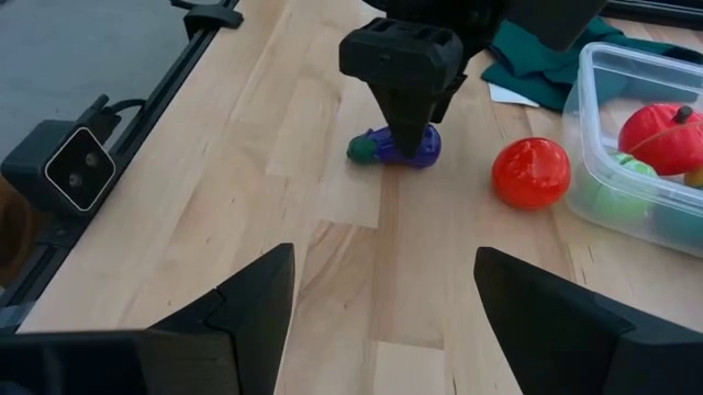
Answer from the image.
Question: Range to pixel (103,354)? No need to be exact. Tell me briefly.
Answer: It's 37 millimeters away.

Question: How much farther off is pixel (655,69) than the round red toy tomato near (532,173)? No need to be exact. Tell me briefly.
Answer: The gap is 53 millimeters.

Question: How far is pixel (103,354) from the round red toy tomato near (532,173)? No need to be exact. Tell me briefly.
Answer: Close to 271 millimeters.

Question: Which has the larger distance to the camera, pixel (215,76) or pixel (406,214)? Tell me briefly.
Answer: Probably pixel (215,76).

Question: Please tell me the depth of pixel (105,135) as seen from the camera. No need to be exact. Tell me briefly.
Answer: That's 255 millimeters.

Question: Pixel (620,98) — depth? No need to be exact. Tell me briefly.
Answer: It's roughly 343 millimeters from the lens.

Question: what depth is pixel (95,127) at
No need to be exact. Tell me briefly.
Answer: 244 millimeters.

